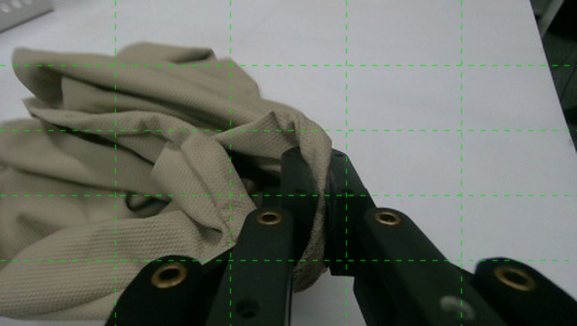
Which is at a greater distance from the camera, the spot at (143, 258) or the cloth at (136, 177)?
The cloth at (136, 177)
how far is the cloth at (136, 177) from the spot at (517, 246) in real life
8.1 inches
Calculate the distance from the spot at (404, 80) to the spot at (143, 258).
9.3 inches
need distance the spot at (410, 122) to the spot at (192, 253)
7.0 inches
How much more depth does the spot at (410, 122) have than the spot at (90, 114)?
2.2 inches
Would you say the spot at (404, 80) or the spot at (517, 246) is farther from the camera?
The spot at (404, 80)
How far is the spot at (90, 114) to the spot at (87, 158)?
1.0 inches
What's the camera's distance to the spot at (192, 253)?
4.0 inches
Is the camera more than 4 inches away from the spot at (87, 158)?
Yes
